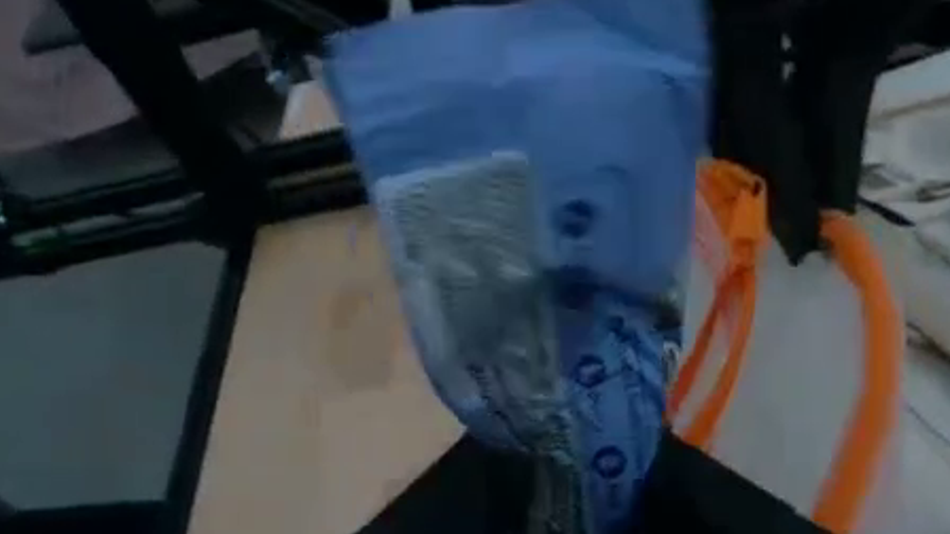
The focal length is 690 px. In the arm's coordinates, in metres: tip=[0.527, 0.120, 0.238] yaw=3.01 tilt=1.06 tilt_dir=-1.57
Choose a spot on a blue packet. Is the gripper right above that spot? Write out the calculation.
Blue packet: at (535, 251)
Spot straight below the gripper: (562, 455)
Error right in the picture ≈ 0.004 m
Error up in the picture ≈ 0.003 m
Picture right, in the arm's axes = (cos(yaw), sin(yaw)) = (cos(3.01), sin(3.01)) = (-0.991, 0.131)
Picture up, in the arm's axes = (-sin(yaw), cos(yaw)) = (-0.131, -0.991)
Move = error right * picture right + error up * picture up = 0.004 * (-0.991, 0.131) + 0.003 * (-0.131, -0.991) = (-0.004, -0.002) m
Target = tip + move = (0.527, 0.120) + (-0.004, -0.002) = (0.523, 0.118) m
Length of the move = sqrt((-0.004)^2 + (-0.002)^2) = 0.004 m
Lined up (within 0.02 m)? 0.004 < 0.02, so yes
